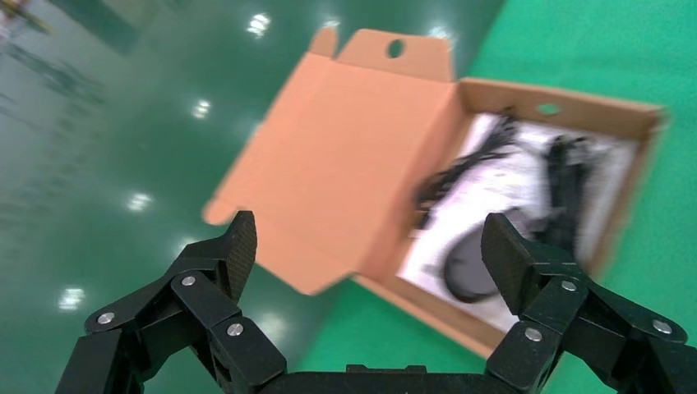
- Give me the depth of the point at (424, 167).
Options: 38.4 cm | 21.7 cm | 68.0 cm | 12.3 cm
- 38.4 cm
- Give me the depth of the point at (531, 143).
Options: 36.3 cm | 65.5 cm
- 36.3 cm
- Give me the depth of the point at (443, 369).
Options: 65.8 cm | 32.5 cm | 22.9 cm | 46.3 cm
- 32.5 cm
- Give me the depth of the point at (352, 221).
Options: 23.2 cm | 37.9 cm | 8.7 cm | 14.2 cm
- 37.9 cm
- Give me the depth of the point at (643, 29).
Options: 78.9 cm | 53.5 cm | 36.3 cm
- 36.3 cm
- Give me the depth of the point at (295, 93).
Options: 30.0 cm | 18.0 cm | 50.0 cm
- 50.0 cm
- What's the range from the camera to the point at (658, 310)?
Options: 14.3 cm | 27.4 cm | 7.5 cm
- 27.4 cm
